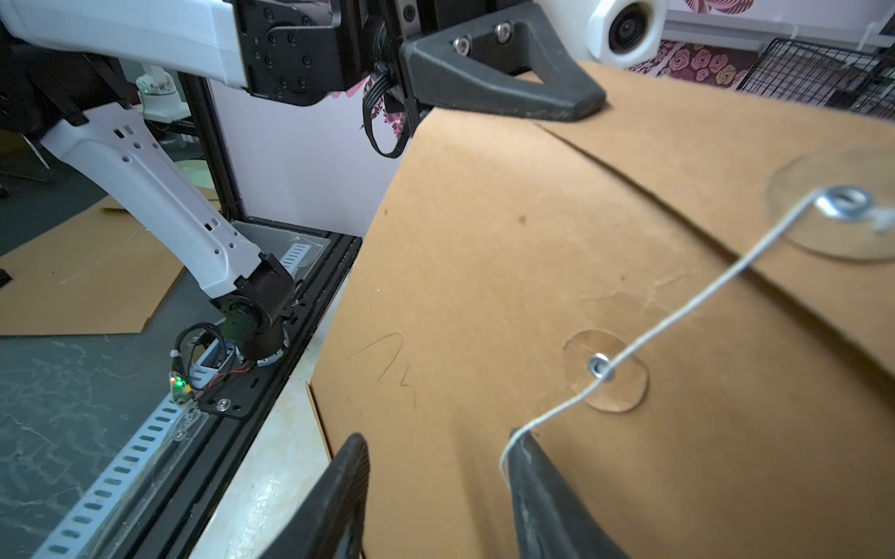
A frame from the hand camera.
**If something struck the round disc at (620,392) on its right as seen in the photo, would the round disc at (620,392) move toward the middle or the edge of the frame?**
the middle

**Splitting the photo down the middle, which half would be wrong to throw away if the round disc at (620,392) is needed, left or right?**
right

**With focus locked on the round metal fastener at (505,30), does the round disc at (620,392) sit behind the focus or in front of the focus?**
in front of the focus

